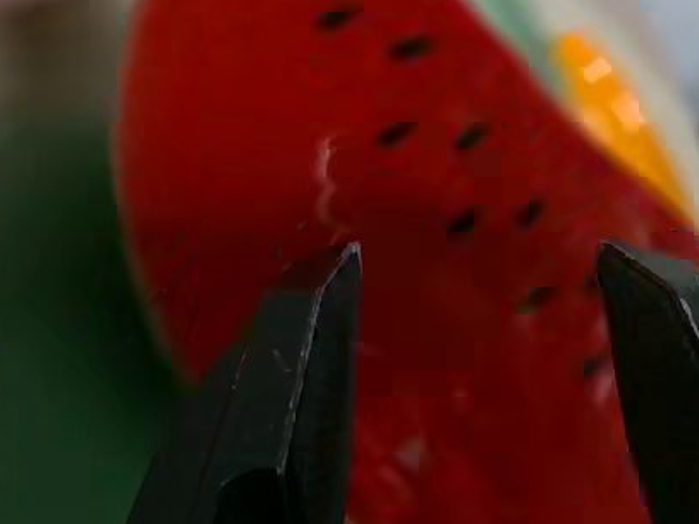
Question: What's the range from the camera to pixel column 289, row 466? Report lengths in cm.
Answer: It's roughly 6.4 centimeters from the lens.

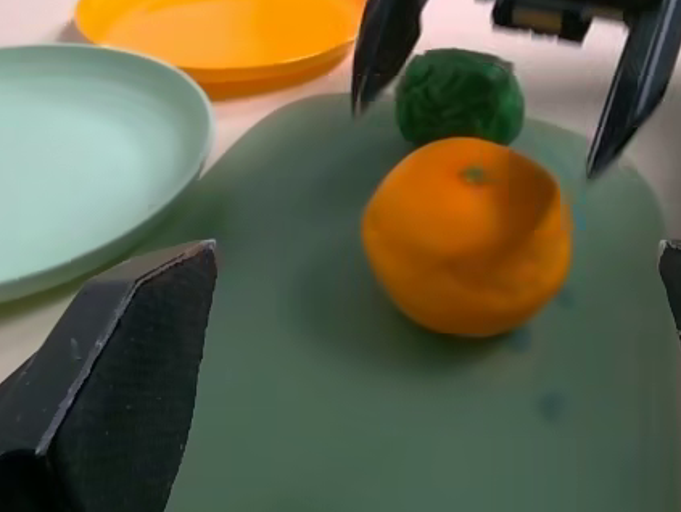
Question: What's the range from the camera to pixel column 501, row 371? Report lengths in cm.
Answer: It's roughly 22.7 centimeters from the lens.

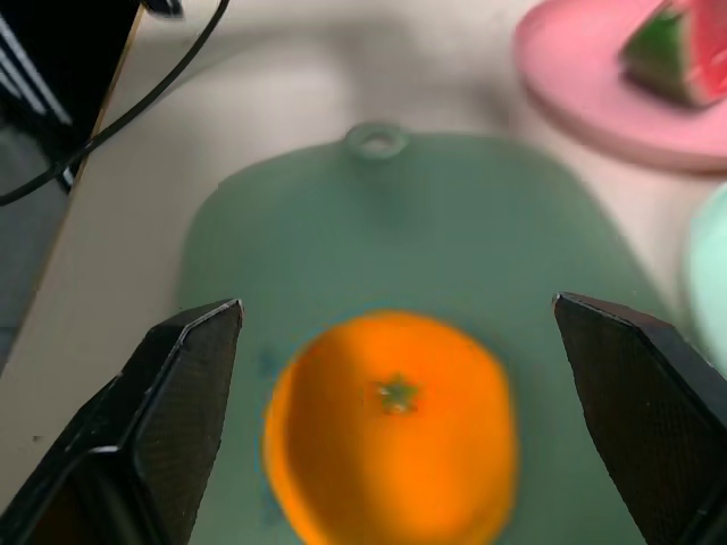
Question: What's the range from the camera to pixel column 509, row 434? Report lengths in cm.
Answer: It's roughly 12.2 centimeters from the lens.

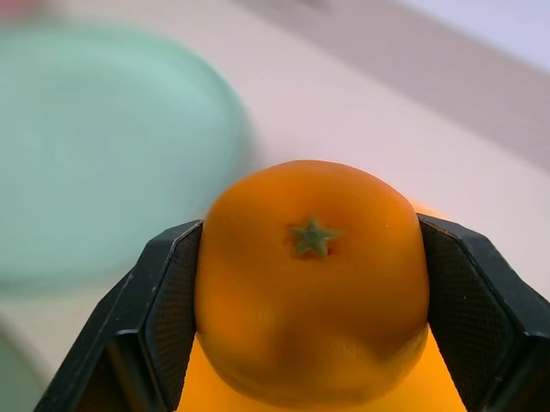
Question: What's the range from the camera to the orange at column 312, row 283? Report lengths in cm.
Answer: It's roughly 7.5 centimeters from the lens.

